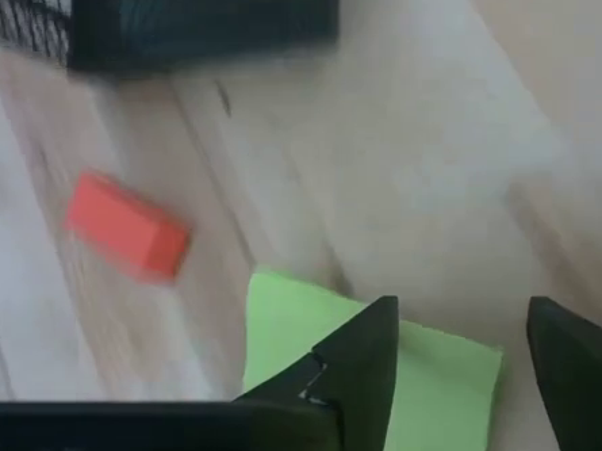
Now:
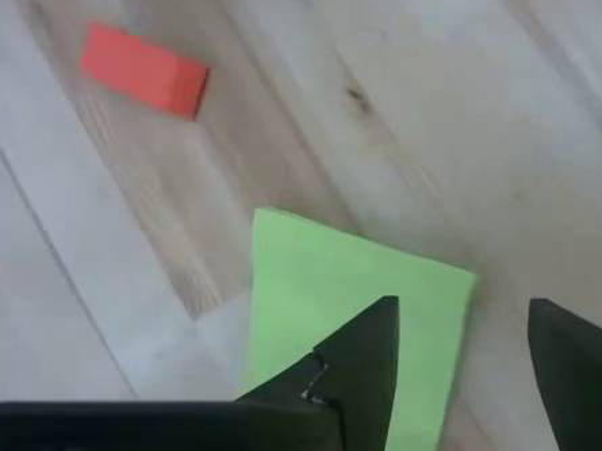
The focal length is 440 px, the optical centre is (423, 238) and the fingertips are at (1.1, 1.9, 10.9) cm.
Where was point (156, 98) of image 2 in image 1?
[136, 256]
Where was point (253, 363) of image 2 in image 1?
out of view
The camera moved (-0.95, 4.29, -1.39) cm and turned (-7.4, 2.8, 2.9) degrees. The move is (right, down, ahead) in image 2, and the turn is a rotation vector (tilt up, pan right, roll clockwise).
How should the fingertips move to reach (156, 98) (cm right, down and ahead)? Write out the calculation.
In image 1: (136, 256)
Lens distortion: small
With the camera's turn undone = (136, 256) rotated by (7.4, -2.8, -2.9) degrees = (104, 214)
Shift in y = 214 - 98 = 116 px
Pixels from centre = 214 - 238 = -24 px
Depth = (focal length * move down - pixels from centre * move ahead) / shift = (440 * 4.29 - (-24) * (-1.39)) / 116 = (1887.6 - 33.36) / 116 = 1854.24 / 116 = 16.0 cm
Right of the camera = (x - centre x) * depth / focal length = (156 - 423) * 16.0 / 440 = -9.7 cm
Down from the camera = (y - centre y) * depth / focal length = (98 - 238) * 16.0 / 440 = -5.1 cm
Offset = (right, down, depth) - fingertips = (-9.7, -5.1, 16.0) - (1.1, 1.9, 10.9) = (-10.8, -7.0, 5.1) cm
Would the fingertips close on that exact spot? no
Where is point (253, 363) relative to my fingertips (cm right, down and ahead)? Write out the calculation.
In image 1: out of view, so can't triangulate
Depth ~ 16.1 cm
Right of the camera = (x - centre x) * depth / focal length = (253 - 423) * 16.1 / 440 = -6.2 cm
Down from the camera = (y - centre y) * depth / focal length = (363 - 238) * 16.1 / 440 = 4.6 cm
Offset = (right, down, depth) - fingertips = (-6.2, 4.6, 16.1) - (1.1, 1.9, 10.9) = (-7.3, 2.7, 5.2) cm
Would the fingertips close on that exact spot? no
